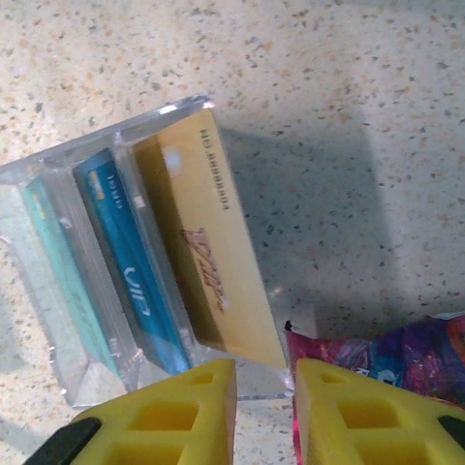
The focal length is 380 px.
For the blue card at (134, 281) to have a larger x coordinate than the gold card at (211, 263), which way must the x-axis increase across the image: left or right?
left
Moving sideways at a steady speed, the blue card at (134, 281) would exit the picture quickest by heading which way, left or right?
left
